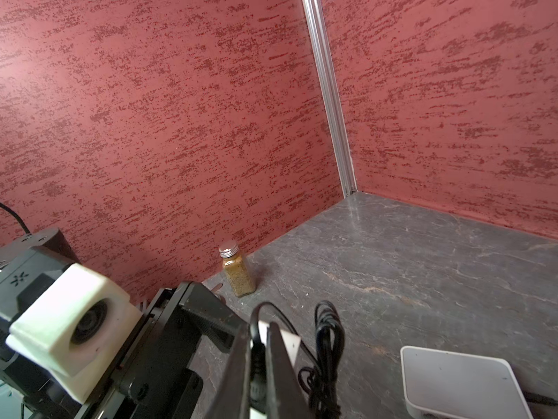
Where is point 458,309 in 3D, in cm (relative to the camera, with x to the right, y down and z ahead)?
(26.1, 13.8, 38.2)

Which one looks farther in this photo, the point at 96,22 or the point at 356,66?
the point at 356,66

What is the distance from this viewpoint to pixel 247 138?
2.167 ft

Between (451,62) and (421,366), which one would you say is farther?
(451,62)

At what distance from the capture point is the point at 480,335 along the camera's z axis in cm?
34.5

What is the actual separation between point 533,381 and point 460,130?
15.57 inches

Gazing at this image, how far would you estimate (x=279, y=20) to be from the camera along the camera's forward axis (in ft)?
2.070

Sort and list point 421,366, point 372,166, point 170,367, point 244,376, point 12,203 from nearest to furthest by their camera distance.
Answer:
point 244,376 → point 170,367 → point 421,366 → point 12,203 → point 372,166

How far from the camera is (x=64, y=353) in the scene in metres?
0.084

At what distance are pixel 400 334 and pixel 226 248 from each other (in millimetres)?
331

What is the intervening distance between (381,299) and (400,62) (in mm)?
470

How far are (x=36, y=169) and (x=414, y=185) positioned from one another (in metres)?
0.900

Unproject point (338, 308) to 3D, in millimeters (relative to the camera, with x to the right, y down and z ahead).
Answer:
(102, 165, 439)

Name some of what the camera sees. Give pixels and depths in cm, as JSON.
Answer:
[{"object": "black plug", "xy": [257, 366], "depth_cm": 8.5}]

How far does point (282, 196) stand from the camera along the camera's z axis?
2.489ft

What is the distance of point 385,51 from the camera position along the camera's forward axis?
0.559 m

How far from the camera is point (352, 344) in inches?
14.84

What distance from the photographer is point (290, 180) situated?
2.486 ft
